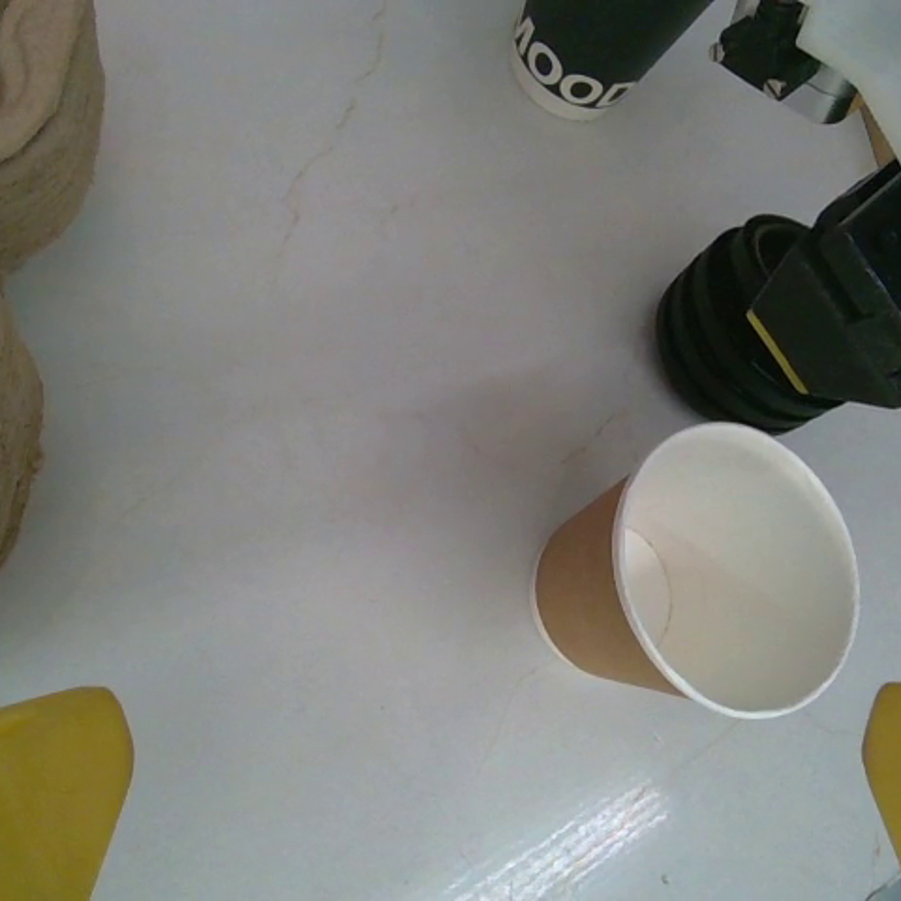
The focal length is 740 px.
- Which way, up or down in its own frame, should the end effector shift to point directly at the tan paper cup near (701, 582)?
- For pointing at the tan paper cup near (701, 582), the required vertical shift in the end effector's frame is down.
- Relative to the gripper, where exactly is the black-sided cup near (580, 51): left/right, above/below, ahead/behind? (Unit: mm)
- Travel 39 mm right, 90 mm up and 300 mm forward.
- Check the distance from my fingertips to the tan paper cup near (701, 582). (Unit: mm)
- About 220 mm from the tan paper cup near (701, 582).
